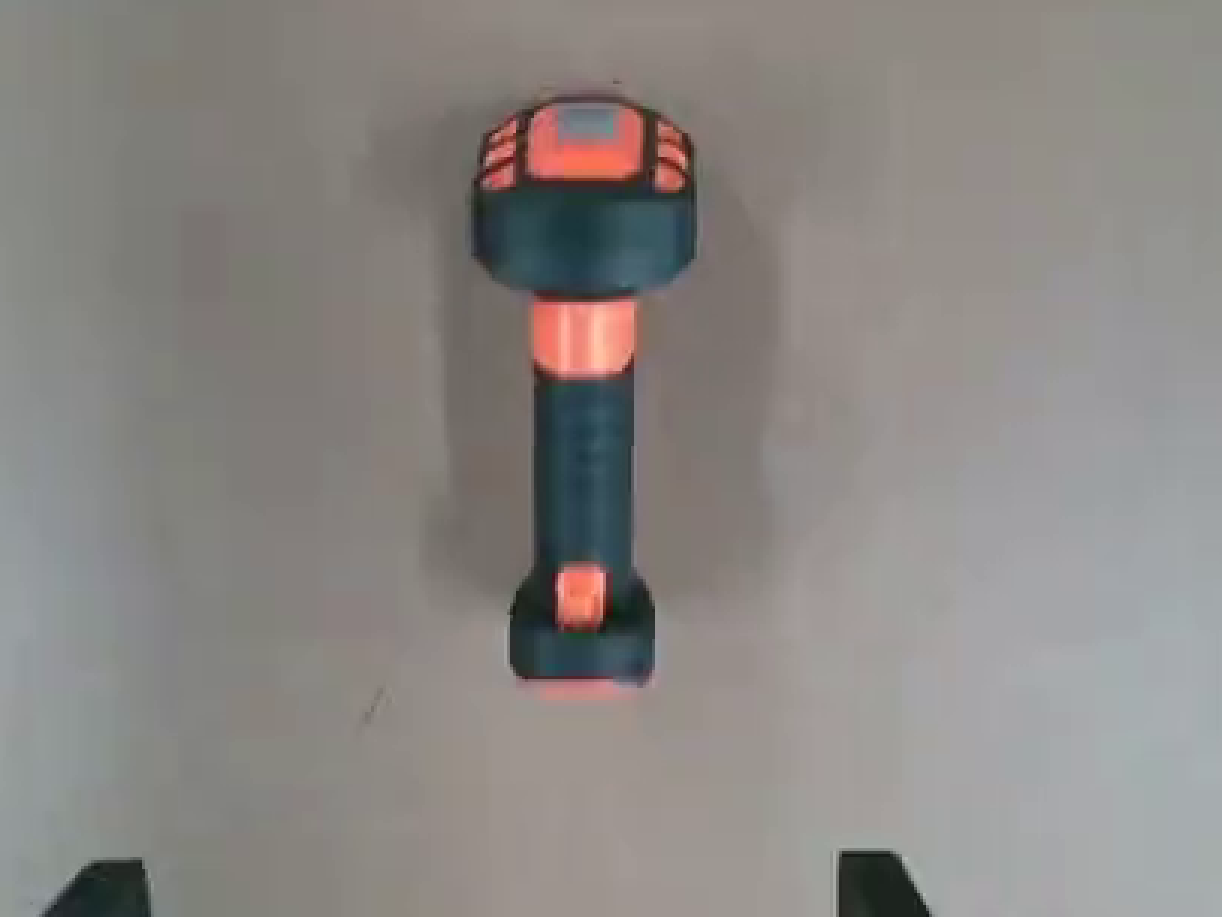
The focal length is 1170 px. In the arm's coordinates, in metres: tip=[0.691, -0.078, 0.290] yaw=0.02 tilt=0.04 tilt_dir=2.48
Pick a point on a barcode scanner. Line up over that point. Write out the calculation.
Barcode scanner: pixel (580, 423)
Where the gripper would land: (562, 567)
Error right in the image ≈ 0.006 m
Error up in the image ≈ 0.044 m
Image right, in the arm's axes = (cos(yaw), sin(yaw)) = (cos(0.02), sin(0.02)) = (1.000, 0.020)
Image up, in the arm's axes = (-sin(yaw), cos(yaw)) = (-0.020, 1.000)
Move = error right × image right + error up × image up = 0.006 × (1.000, 0.020) + 0.044 × (-0.020, 1.000) = (0.005, 0.044) m
Target = tip + move = (0.691, -0.078) + (0.005, 0.044) = (0.696, -0.034) m
Length of the move = √(0.005² + 0.044²) = 0.044 m
Lined up to begin with (within 0.02 m)? 0.044 ≥ 0.02, so no
